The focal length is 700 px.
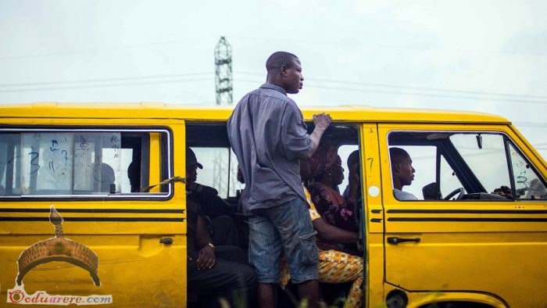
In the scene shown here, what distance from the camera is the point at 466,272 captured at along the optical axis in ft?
16.1

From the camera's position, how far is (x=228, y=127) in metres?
4.95

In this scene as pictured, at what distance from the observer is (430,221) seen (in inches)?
194

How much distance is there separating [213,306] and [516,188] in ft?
7.88

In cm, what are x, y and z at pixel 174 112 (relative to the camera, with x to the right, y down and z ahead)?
(-70, -29, 491)

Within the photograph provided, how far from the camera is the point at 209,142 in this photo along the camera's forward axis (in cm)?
610

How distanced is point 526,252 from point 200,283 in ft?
7.63

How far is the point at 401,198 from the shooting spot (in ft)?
16.4

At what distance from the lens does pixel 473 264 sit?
16.1 feet

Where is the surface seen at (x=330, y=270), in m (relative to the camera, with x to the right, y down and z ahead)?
(0.41, 0.84, 5.03)

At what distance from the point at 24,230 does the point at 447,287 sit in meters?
2.92

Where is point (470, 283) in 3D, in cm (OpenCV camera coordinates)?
(138, 91, 490)

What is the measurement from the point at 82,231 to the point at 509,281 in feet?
9.75

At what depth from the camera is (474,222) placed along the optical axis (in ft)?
16.3

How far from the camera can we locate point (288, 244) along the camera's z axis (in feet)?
15.7

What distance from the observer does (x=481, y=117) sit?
524 centimetres

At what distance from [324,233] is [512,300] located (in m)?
1.40

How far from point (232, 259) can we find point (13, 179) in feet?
5.56
